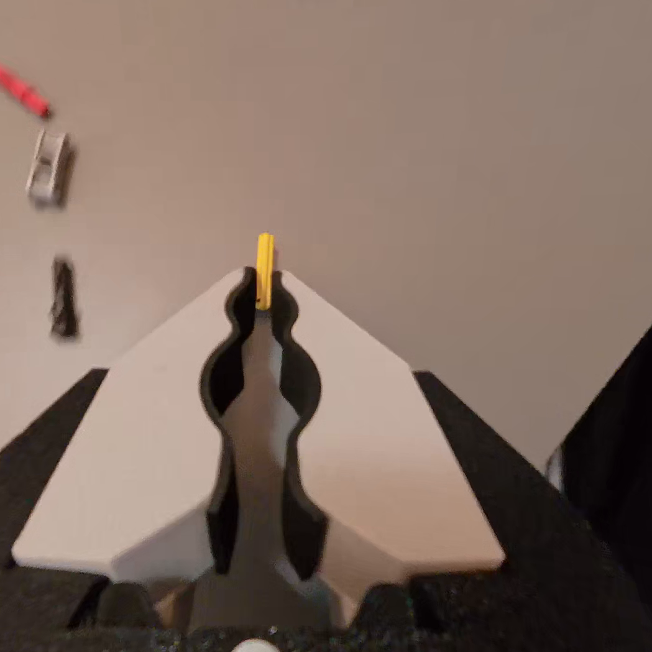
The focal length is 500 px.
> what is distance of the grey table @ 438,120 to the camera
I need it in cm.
Somewhere near 18.5 centimetres.
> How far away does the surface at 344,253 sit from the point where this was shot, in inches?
The depth is 6.5 inches.
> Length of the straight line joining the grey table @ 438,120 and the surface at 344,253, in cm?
Roughly 6.2 centimetres in a straight line.
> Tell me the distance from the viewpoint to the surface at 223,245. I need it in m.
0.157 metres, roughly.
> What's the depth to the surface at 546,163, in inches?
7.5 inches or so.
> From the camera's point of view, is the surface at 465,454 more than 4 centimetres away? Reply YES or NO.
YES
